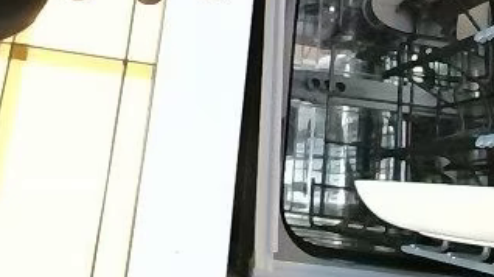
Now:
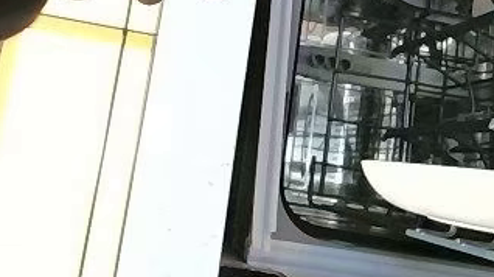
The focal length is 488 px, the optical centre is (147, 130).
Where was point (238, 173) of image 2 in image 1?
[239, 197]
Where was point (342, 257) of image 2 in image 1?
[343, 275]
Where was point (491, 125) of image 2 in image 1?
[477, 143]
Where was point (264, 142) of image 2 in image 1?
[263, 167]
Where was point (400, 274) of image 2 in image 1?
out of view
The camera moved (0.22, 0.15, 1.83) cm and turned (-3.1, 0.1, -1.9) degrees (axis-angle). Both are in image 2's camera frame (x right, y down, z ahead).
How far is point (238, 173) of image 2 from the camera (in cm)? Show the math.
Match in image 1: (239, 197)
Lens distortion: small
Without the rotation = (239, 197) rotated by (3.1, -0.1, 1.9) degrees = (236, 173)
Parallax in x = 236 - 238 = -2 px, too small to triangulate
Depth by eye ≈ 31.0 cm
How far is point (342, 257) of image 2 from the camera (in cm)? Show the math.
Match in image 1: (343, 275)
Lens distortion: small
Without the rotation = (343, 275) rotated by (3.1, -0.1, 1.9) degrees = (335, 253)
Parallax in x = 335 - 342 = -7 px, too small to triangulate
Depth by eye ≈ 31.4 cm
